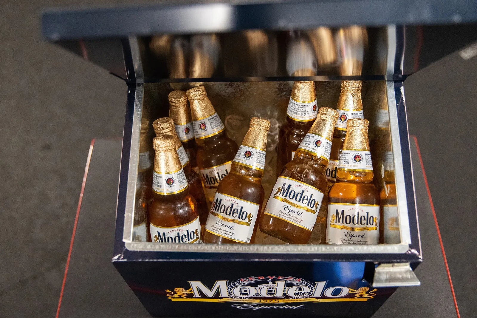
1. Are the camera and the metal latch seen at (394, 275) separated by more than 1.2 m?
No.
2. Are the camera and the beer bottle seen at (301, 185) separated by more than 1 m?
No.
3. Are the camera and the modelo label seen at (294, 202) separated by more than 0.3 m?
Yes.
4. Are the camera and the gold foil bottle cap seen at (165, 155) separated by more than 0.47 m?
Yes.
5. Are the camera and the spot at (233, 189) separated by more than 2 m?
No.
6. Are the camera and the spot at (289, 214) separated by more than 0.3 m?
Yes.
